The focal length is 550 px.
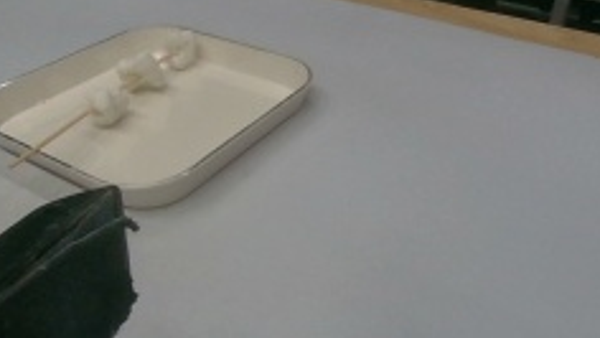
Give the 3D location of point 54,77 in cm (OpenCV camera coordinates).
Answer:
(-15.0, -5.6, 35.1)

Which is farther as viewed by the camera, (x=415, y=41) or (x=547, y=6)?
(x=547, y=6)

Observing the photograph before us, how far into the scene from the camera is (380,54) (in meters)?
0.394

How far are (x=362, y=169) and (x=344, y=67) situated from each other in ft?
0.384

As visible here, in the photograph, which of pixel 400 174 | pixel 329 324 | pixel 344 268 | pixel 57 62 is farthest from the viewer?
pixel 57 62

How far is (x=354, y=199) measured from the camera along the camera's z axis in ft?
0.865

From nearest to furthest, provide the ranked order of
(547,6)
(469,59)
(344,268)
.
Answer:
(344,268)
(469,59)
(547,6)

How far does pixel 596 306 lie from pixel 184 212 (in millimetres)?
180

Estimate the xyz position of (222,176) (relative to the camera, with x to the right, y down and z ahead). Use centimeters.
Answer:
(-3.8, 0.4, 28.2)

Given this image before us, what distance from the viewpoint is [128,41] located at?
389 mm

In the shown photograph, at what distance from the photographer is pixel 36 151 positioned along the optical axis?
278 mm

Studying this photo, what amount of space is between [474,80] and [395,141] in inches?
3.71

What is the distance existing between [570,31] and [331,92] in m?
0.240

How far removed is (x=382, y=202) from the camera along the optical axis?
0.859ft

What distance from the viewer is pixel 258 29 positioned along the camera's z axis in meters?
0.437

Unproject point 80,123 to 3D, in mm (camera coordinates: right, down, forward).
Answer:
(-125, -26, 327)

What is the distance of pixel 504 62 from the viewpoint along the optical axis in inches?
14.88

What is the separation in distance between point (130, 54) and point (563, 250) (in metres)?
0.303

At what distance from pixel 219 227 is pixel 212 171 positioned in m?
0.035

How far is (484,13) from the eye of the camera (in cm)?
49.8

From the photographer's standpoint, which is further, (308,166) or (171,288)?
(308,166)

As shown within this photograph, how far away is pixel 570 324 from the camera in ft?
0.654

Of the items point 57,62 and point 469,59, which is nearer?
point 57,62
